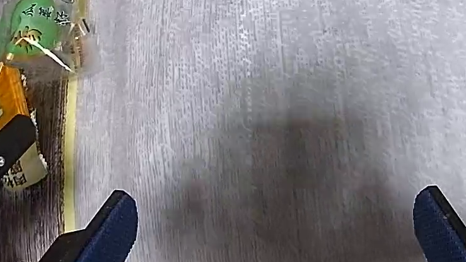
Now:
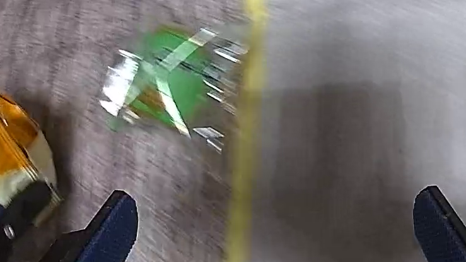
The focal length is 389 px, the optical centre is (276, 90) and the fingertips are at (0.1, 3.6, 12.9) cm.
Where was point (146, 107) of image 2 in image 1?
[21, 48]
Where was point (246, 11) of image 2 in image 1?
out of view
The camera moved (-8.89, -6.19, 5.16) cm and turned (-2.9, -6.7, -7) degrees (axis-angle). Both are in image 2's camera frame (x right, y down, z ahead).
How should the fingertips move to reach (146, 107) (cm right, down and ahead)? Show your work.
Match in image 1: (21, 48)
Lens distortion: too large to triangulate
Depth by eye ~ 17.7 cm
Right of the camera ~ -6.2 cm
Down from the camera ~ 0.8 cm
From the fingertips = (right, down, depth) - fingertips = (-6.2, 0.8, 17.7) - (0.1, 3.6, 12.9) = (-6.3, -2.8, 4.8) cm
Between the fingers? no
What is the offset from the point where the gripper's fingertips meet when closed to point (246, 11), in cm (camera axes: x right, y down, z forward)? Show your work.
Match in image 1: out of view, so can't triangulate
Depth by eye ~ 21.0 cm
Right of the camera = (x - centre x) * depth / focal length = (246 - 276) * 21.0 / 389 = -1.6 cm
Down from the camera = (y - centre y) * depth / focal length = (11 - 90) * 21.0 / 389 = -4.3 cm
From the fingertips = (right, down, depth) - fingertips = (-1.6, -4.3, 21.0) - (0.1, 3.6, 12.9) = (-1.7, -7.9, 8.1) cm
Between the fingers? no
